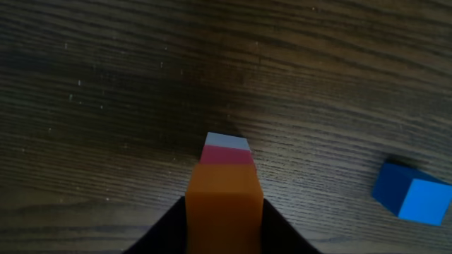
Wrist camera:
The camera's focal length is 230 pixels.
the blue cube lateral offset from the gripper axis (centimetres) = 11 to the right
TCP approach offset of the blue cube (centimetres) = 3
